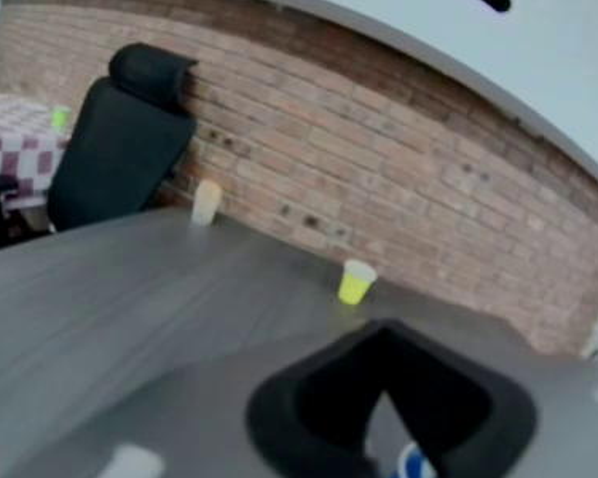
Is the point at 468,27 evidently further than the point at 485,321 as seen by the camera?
No

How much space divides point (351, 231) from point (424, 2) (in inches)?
26.37

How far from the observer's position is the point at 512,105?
415 millimetres

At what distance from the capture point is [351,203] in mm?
677

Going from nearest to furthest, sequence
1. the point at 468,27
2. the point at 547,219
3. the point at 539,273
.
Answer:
the point at 468,27
the point at 547,219
the point at 539,273

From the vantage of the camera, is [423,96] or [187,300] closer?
[187,300]

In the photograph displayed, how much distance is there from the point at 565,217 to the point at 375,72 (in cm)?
85.3

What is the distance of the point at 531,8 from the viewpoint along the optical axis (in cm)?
27.1

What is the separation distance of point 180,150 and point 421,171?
0.667 metres

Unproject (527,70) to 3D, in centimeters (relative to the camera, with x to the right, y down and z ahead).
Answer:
(56.5, -43.9, 34.1)

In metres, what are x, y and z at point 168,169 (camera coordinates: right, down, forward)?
(-0.354, -0.170, 0.630)

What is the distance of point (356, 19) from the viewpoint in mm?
455

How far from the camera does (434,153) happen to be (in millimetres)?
584

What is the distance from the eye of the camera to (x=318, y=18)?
1.811 ft

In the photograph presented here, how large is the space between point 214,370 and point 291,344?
0.404 feet

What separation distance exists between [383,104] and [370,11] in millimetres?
252

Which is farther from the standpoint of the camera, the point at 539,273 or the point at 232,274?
the point at 539,273

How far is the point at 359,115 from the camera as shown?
0.607m

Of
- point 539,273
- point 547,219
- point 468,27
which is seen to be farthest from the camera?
point 539,273

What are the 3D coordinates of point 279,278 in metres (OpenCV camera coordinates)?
(-0.043, 0.085, 0.548)

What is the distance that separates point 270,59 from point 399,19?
0.390 metres

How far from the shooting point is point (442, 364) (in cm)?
6.3

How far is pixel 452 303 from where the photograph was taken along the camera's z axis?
0.691m
